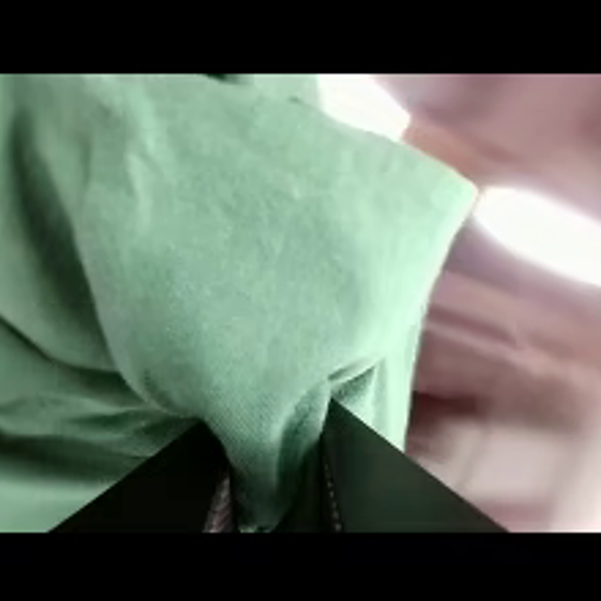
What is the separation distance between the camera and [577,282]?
0.409 m

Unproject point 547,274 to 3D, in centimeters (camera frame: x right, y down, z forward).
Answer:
(14.5, -1.5, 39.2)

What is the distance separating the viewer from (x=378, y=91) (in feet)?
0.954

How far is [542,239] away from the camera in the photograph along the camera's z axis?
1.236ft

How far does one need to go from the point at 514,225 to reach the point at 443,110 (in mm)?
86

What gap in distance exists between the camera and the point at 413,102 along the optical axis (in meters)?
0.301

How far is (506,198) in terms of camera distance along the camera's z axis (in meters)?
0.351

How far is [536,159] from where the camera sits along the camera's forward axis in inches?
13.82

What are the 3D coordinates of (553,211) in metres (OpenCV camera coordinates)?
(0.141, -0.049, 0.372)

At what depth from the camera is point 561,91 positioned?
0.341m

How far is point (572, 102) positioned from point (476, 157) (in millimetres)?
64

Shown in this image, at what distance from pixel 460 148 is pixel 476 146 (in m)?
0.011

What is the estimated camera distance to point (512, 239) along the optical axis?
1.198 ft

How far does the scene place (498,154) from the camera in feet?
1.105

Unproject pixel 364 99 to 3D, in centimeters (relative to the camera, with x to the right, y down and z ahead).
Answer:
(2.8, -8.7, 28.9)
